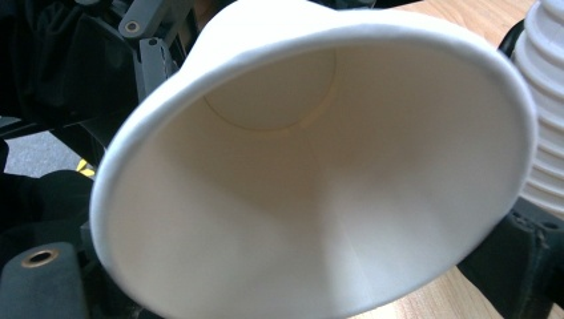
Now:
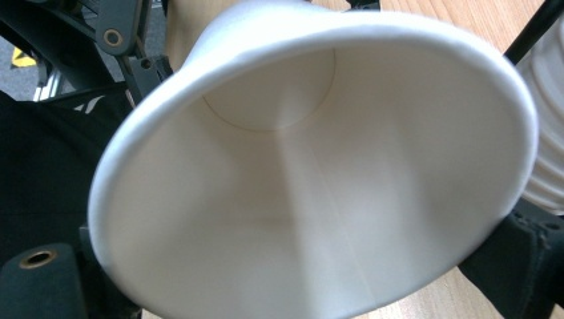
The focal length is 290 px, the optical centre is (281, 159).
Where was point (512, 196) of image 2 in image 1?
on the gripper
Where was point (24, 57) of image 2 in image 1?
[86, 169]
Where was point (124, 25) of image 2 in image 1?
moved
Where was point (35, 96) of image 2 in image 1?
hidden
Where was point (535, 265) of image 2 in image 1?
on the gripper
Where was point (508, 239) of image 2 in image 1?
on the gripper
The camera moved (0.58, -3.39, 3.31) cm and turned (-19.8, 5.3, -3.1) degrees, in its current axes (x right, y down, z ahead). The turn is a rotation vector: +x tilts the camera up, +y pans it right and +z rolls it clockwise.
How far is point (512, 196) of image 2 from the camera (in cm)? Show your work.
In image 1: it moves with the camera, so can't triangulate
Depth by eye ≈ 6.2 cm
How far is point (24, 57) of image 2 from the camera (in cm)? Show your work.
In image 1: (86, 169)
Lens distortion: small
Without the rotation = (86, 169) rotated by (19.8, -5.3, 3.1) degrees = (33, 49)
Shift in x = 33 - 24 = 9 px, too small to triangulate
Depth by eye ≈ 104.5 cm
